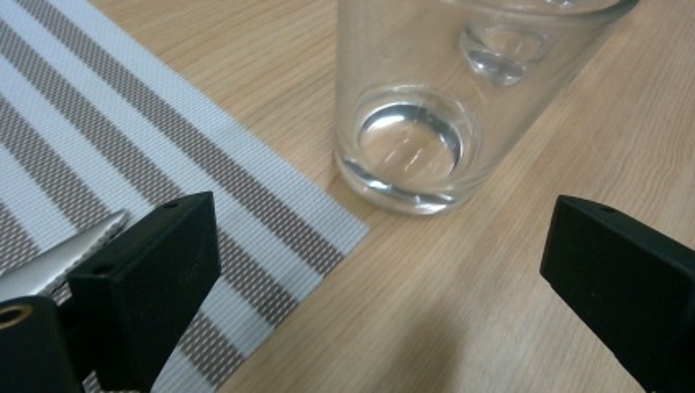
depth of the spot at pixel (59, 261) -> 11.1 centimeters.
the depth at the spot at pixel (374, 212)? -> 13.9 centimeters.
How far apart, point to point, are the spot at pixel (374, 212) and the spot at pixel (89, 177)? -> 10.9 centimeters.
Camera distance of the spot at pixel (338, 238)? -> 13.1 centimeters.
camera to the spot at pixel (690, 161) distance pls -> 17.2 centimeters.
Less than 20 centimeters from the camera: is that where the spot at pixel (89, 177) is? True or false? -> True.
